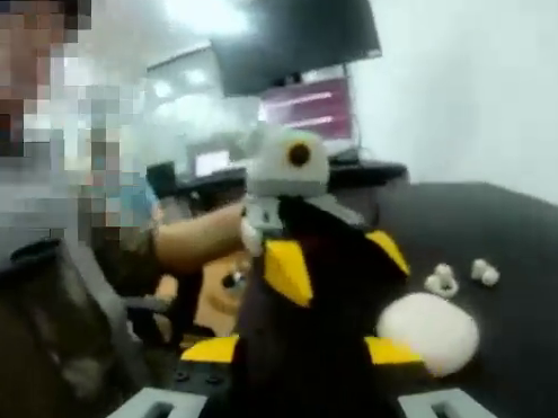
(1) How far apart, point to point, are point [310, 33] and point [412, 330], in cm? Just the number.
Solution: 79.2
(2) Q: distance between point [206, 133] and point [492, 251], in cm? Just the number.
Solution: 271.0
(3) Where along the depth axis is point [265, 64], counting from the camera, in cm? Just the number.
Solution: 74.8
